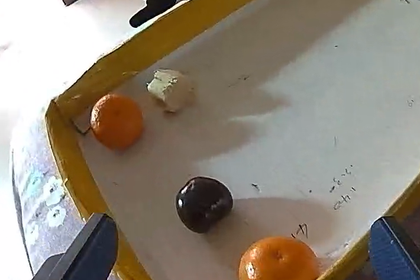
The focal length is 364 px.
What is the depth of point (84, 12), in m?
2.448
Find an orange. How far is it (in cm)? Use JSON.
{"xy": [278, 271], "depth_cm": 13.8}
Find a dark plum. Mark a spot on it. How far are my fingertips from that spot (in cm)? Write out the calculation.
Where the fingertips would meet: pixel (245, 219), depth: about 12.9 cm
Dark plum: pixel (204, 203), depth: about 18.0 cm
Ahead = object depth - fingertip depth = 18.0 - 12.9 = 5.1 cm
Right of the fingertips: about -2.0 cm
Down from the fingertips: about 0.6 cm
Straight-line distance = sqrt(ahead^2 + right^2 + down^2) = sqrt(5.1^2 + (-2.0)^2 + 0.6^2) = 5.5 cm
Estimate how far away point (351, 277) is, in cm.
15.6
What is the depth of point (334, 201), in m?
0.184
